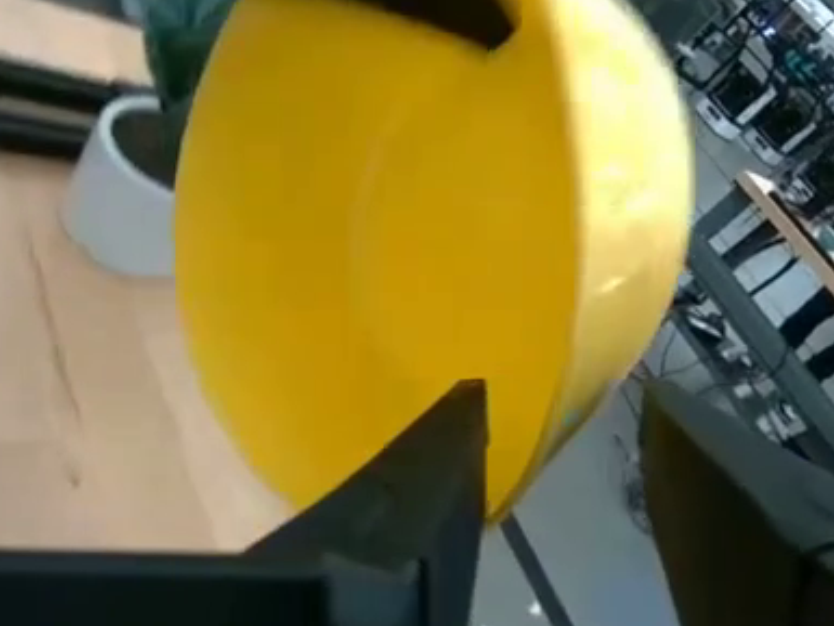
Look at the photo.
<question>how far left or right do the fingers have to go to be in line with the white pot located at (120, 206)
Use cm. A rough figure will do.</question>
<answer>22 cm left</answer>
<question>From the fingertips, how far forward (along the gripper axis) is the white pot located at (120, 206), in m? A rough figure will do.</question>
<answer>0.28 m</answer>
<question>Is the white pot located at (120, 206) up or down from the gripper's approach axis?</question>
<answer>down</answer>
